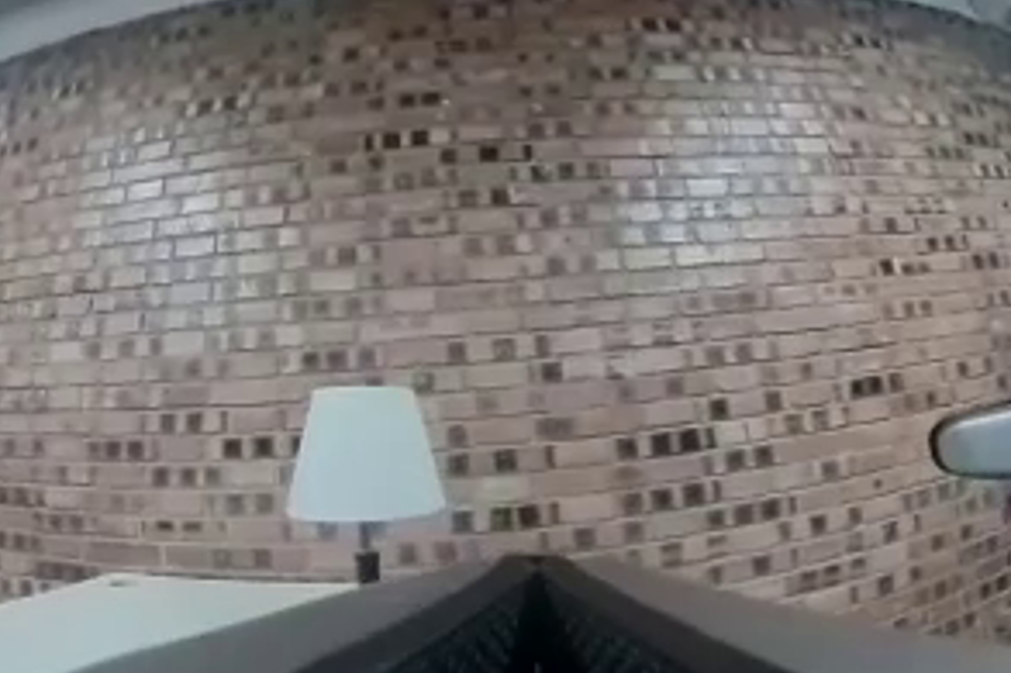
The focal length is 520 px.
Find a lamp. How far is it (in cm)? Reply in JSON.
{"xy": [367, 467], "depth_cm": 61.8}
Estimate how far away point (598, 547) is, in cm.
104.2
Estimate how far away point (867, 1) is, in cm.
154.4
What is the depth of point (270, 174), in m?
1.223
